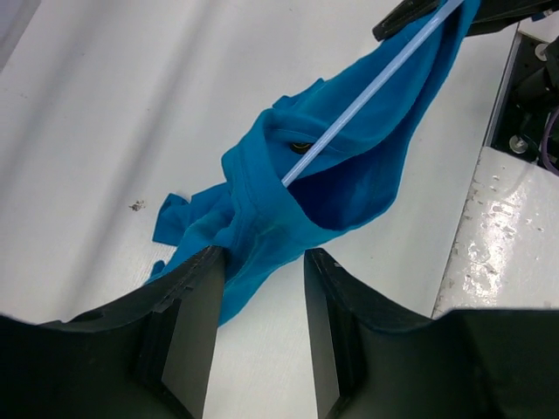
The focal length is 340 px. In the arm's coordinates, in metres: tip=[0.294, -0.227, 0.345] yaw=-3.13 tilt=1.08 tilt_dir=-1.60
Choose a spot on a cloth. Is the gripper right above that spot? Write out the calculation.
Cloth: at (266, 223)
Spot straight below the gripper: (263, 254)
Gap right in the image ≈ 0.001 m
Gap up in the image ≈ 0.012 m
Image right, in the arm's axes = (cos(yaw), sin(yaw)) = (cos(-3.13), sin(-3.13)) = (-1.000, -0.012)
Image up, in the arm's axes = (-sin(yaw), cos(yaw)) = (0.012, -1.000)
Move = gap right * image right + gap up * image up = 0.001 * (-1.000, -0.012) + 0.012 * (0.012, -1.000) = (-0.001, -0.012) m
Target = tip + move = (0.294, -0.227) + (-0.001, -0.012) = (0.293, -0.239) m
Length of the move = sqrt((-0.001)^2 + (-0.012)^2) = 0.012 m
Lined up (within 0.02 m)? 0.012 < 0.02, so yes
